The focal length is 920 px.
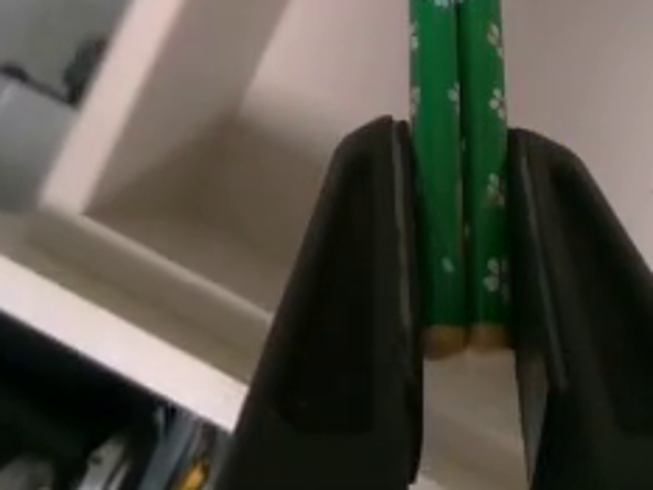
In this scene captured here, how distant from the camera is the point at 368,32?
18.86 inches

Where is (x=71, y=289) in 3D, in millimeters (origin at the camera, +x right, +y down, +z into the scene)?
(-84, 14, 309)

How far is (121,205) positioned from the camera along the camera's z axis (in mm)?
408

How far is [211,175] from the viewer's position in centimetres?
49.5

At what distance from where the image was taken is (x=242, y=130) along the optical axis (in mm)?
493

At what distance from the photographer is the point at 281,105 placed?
1.604ft

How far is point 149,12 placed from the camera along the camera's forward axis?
0.359 m

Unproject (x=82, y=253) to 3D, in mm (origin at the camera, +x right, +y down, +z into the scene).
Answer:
(-93, 3, 357)

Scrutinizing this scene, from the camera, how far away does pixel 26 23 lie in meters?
0.911

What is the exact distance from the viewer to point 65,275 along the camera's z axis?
0.326 metres

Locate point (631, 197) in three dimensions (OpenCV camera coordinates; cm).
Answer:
(15.7, -2.5, 46.2)

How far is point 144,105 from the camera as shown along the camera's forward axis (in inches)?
14.93
